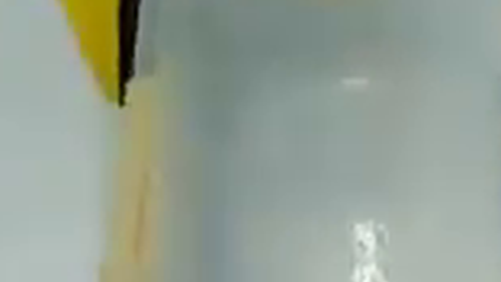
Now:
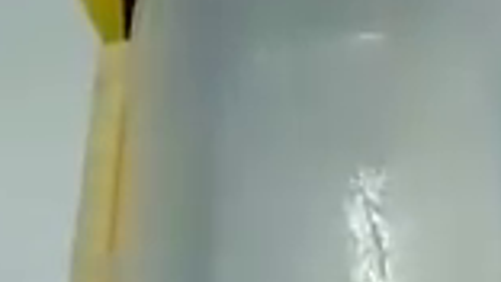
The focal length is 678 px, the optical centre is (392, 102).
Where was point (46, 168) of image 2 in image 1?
out of view
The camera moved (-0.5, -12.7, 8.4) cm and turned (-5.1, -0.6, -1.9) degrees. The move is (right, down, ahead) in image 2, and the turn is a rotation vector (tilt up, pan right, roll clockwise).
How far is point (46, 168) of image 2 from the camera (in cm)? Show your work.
In image 1: out of view, so can't triangulate
Estimated depth: about 20.1 cm
